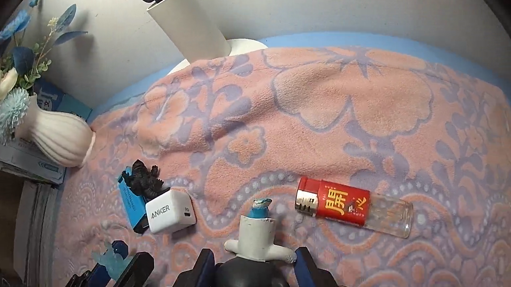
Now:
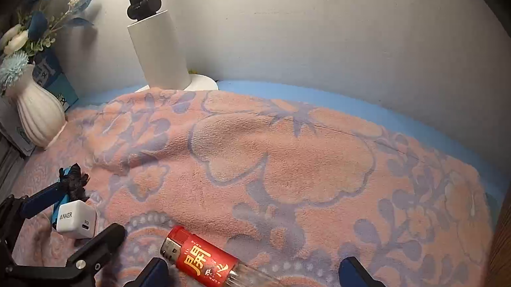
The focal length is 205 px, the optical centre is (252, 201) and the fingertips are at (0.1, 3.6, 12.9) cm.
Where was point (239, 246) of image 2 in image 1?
[361, 180]
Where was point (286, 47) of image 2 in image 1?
out of view
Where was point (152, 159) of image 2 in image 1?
[238, 125]
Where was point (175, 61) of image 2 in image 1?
[210, 30]
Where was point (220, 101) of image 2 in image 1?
[281, 57]
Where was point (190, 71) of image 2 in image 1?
[225, 37]
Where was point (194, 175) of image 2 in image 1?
[294, 128]
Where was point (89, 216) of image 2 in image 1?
[186, 202]
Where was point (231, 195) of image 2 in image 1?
[335, 139]
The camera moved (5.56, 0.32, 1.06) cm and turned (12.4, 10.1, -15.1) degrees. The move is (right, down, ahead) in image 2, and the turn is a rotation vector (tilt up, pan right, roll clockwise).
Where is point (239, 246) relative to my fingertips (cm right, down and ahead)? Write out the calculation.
Same point in image 1: (361, 180)
Lens distortion: too large to triangulate
Estimated depth ≈ 11.8 cm
Right of the camera = (x − centre x) × depth / focal length = (239 − 252) × 11.8 / 205 = -0.7 cm
Down from the camera = (y − centre y) × depth / focal length = (246 − 201) × 11.8 / 205 = 2.6 cm
From the fingertips = (right, down, depth) − fingertips = (-0.7, 2.6, 11.8) − (0.1, 3.6, 12.9) = (-0.8, -1.0, -1.1) cm
Would the fingertips close on that exact spot? maybe
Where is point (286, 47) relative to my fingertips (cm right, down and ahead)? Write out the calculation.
Same point in image 1: out of view, so can't triangulate
Estimated depth ≈ 18.1 cm
Right of the camera ≈ 3.9 cm
Down from the camera ≈ -17.5 cm
From the fingertips = (right, down, depth) − fingertips = (3.9, -17.5, 18.1) − (0.1, 3.6, 12.9) = (3.8, -21.1, 5.2) cm
Would the fingertips close on that exact spot? no
